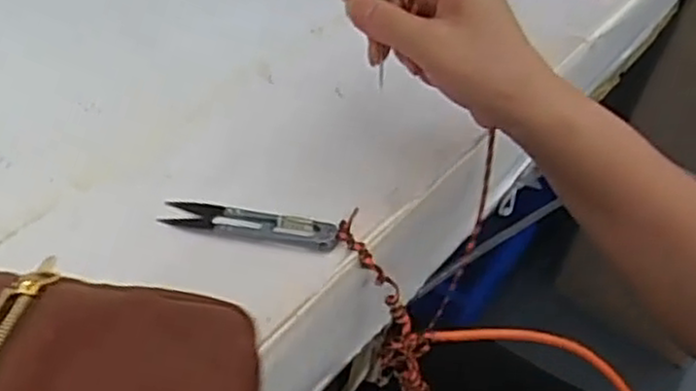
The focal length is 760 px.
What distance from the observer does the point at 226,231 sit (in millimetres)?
434

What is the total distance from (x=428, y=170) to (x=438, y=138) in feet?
0.095

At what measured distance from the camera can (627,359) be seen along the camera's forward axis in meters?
1.256

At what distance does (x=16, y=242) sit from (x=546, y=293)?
110.2 cm

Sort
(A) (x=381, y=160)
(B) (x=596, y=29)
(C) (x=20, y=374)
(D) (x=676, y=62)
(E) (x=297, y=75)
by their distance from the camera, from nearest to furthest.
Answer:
(C) (x=20, y=374) → (A) (x=381, y=160) → (E) (x=297, y=75) → (B) (x=596, y=29) → (D) (x=676, y=62)

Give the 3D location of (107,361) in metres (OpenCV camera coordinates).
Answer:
(-0.080, 0.055, 0.249)

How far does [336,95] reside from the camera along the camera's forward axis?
20.56 inches

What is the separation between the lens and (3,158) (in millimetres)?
463

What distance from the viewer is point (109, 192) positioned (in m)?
0.459

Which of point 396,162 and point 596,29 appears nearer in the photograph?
point 396,162

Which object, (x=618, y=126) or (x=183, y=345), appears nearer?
(x=183, y=345)

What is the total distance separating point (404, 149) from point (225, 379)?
255 mm

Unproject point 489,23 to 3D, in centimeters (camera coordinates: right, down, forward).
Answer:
(7.5, -9.1, 40.1)

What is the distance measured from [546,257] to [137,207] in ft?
3.389

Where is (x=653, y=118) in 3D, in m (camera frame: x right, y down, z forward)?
(0.404, -0.102, 1.000)

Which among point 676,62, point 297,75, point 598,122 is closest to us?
point 598,122

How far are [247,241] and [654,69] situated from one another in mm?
730

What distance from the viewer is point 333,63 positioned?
0.533 m

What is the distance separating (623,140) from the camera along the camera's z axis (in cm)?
41.4

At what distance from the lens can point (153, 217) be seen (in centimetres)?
44.5

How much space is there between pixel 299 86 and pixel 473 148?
0.415 feet

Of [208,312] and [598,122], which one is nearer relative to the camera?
[208,312]

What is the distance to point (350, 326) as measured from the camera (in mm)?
458
